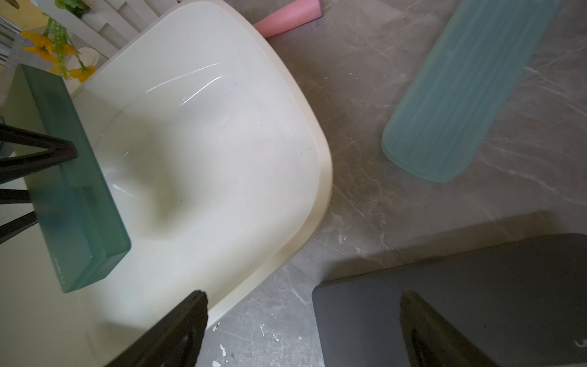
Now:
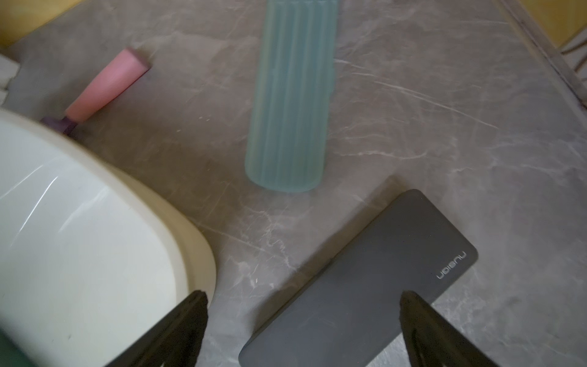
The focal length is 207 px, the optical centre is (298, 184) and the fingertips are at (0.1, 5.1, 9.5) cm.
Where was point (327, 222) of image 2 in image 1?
[441, 222]
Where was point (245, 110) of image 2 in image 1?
[397, 82]
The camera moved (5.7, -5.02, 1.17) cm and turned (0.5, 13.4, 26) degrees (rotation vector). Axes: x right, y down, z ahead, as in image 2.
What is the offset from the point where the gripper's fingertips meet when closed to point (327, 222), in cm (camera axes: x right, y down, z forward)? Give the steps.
Match in image 1: (441, 222)
Lens distortion: small
With the camera's turn undone = (441, 222) rotated by (-0.5, -13.4, -26) degrees = (382, 171)
Disparity in x = 382 - 327 = 55 px
Pixels from centre = 382 - 298 = 84 px
Depth = (focal length × move right - pixels from centre × move ahead) / disparity = (207 × 5.7 - 84 × 1.17) / 55 = (1179.9 - 98.28) / 55 = 1081.62 / 55 = 19.7 cm
Right of the camera ≈ 2.7 cm
Down from the camera ≈ 3.4 cm
From the fingertips = (right, down, depth) - fingertips = (2.7, 3.4, 19.7) - (0.1, 5.1, 9.5) = (2.6, -1.7, 10.2) cm
Is that point where the fingertips would close? no
